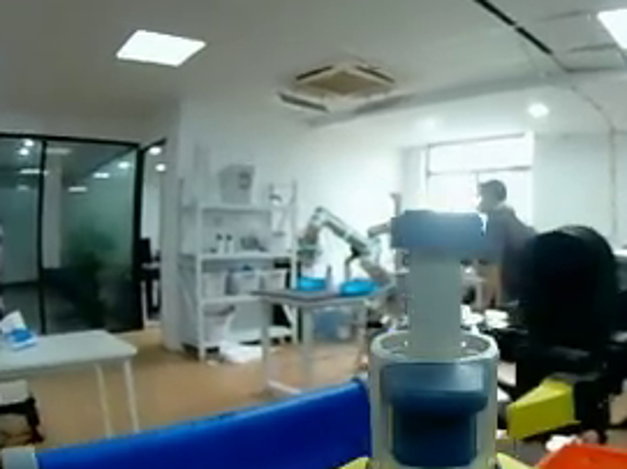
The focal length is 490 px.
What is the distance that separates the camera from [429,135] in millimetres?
5804

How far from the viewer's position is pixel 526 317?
13.79 inches

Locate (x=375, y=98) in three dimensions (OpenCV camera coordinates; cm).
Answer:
(60.4, -142.0, 494.8)

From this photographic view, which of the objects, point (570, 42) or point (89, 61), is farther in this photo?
point (89, 61)

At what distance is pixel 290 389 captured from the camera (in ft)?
11.335

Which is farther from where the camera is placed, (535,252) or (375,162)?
(375,162)

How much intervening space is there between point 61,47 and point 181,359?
2.955m

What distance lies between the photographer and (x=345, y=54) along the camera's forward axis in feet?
12.263

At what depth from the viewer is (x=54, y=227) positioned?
523.0 centimetres

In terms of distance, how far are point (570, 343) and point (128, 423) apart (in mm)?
3096

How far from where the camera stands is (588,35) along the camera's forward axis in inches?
111.11

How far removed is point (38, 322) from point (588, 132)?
6623 mm

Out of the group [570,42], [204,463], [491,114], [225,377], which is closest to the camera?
[204,463]

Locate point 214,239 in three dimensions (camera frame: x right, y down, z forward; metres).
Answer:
(-0.994, 0.035, 4.827)

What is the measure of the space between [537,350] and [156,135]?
18.285ft

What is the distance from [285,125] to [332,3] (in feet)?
9.027

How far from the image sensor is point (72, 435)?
2.591 m

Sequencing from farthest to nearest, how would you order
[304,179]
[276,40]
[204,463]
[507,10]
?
[304,179], [276,40], [507,10], [204,463]

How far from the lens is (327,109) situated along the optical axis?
5140 millimetres

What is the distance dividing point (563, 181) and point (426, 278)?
5683mm

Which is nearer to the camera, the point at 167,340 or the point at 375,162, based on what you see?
the point at 167,340

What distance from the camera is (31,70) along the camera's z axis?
3.739 metres

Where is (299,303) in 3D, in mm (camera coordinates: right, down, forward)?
(-96, 456, 3245)
